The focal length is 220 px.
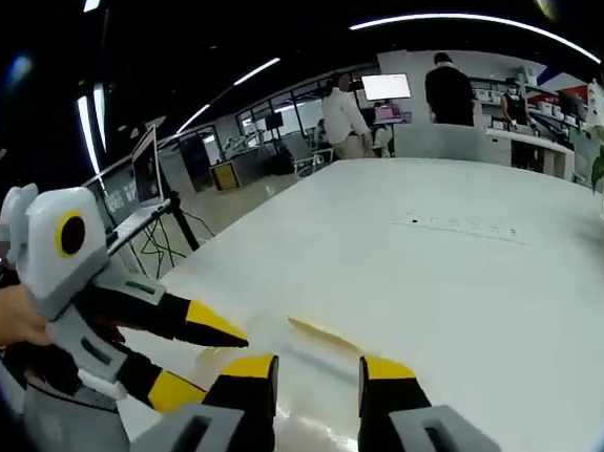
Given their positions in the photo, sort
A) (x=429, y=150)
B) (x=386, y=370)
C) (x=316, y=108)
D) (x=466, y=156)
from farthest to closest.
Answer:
1. (x=316, y=108)
2. (x=429, y=150)
3. (x=466, y=156)
4. (x=386, y=370)

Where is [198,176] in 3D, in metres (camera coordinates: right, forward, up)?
(-2.717, 5.249, 1.339)

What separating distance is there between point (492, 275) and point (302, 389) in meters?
0.291

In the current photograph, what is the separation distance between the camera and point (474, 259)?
0.258 meters

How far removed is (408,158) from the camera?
879mm

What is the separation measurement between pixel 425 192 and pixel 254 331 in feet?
1.696

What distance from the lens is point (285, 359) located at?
213 millimetres

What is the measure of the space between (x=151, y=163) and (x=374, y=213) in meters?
0.634

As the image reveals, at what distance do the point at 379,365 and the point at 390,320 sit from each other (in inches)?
6.29

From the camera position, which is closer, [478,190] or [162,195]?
[478,190]

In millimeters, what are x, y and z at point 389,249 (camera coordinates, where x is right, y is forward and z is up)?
(144, 344, -37)

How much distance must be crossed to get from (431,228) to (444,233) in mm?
32

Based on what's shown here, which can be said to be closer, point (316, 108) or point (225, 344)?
point (225, 344)

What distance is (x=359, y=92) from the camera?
375.6 centimetres

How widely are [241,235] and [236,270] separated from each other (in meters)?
0.162

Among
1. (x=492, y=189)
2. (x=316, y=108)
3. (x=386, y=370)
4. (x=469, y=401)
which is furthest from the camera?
(x=316, y=108)

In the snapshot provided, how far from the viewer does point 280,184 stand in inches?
146.48

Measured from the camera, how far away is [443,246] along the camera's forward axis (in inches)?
12.06

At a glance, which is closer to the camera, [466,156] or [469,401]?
[469,401]

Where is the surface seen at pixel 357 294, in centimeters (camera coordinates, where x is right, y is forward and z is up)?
(7.3, 27.6, -9.0)

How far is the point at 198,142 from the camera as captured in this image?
16.705 ft

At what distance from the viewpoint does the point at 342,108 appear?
5.294 ft

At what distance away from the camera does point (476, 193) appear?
0.445 meters
